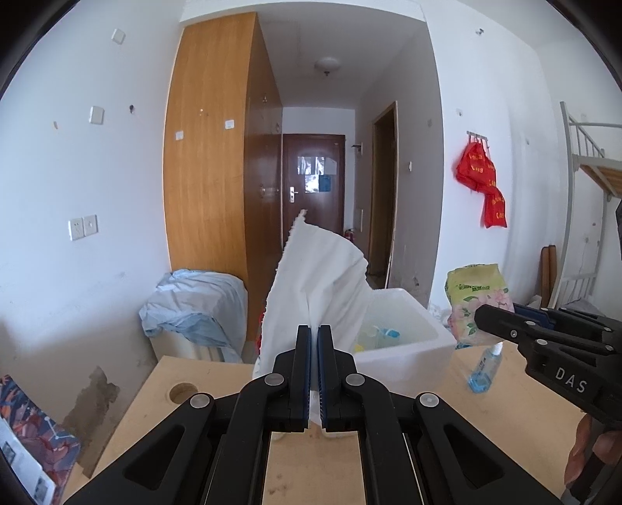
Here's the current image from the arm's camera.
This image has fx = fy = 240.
[request] the point at (257, 292) further from lens than the point at (329, 96)
Answer yes or no.
[reply] No.
[request] the point at (260, 283) further from lens than the point at (123, 324)
Answer yes or no.
[reply] Yes.
[request] the point at (439, 341) further from lens than the point at (424, 110)
Answer yes or no.
[reply] No.
[request] How far apart, point to point, are the point at (260, 283) and the point at (329, 96)? Reply in plain English.
[reply] Roughly 2.90 m in a straight line.
[request] Calculate the distance from the point at (472, 276) to the point at (257, 292). Reply in plain English.
[reply] It comes to 1.80 m.
